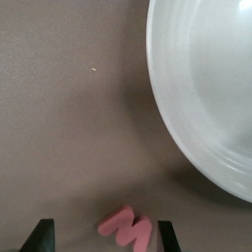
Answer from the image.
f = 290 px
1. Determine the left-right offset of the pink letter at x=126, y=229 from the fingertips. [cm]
1.1 centimetres to the right.
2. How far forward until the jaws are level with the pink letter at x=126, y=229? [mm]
25 millimetres.
